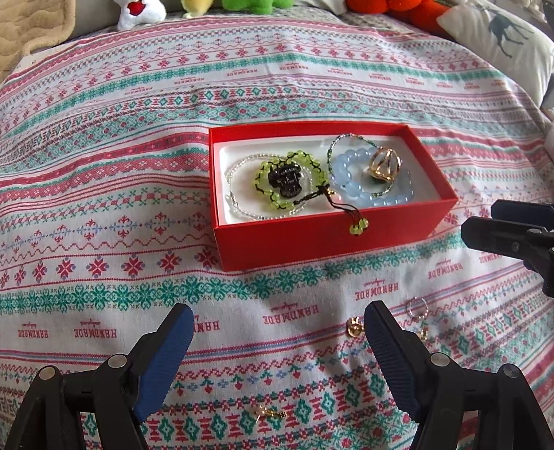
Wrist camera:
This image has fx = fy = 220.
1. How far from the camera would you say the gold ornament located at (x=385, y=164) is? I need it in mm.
I'd say 203 mm.
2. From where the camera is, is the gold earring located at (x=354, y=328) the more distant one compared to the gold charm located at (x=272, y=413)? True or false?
True
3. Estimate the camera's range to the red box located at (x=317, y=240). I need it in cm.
About 17.6 cm.
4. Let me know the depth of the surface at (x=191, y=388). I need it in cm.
Estimated at 14.2 cm.
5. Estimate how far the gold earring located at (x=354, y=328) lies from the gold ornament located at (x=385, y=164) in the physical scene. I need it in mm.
About 130 mm.
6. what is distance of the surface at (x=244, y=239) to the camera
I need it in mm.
Somewhere near 159 mm.
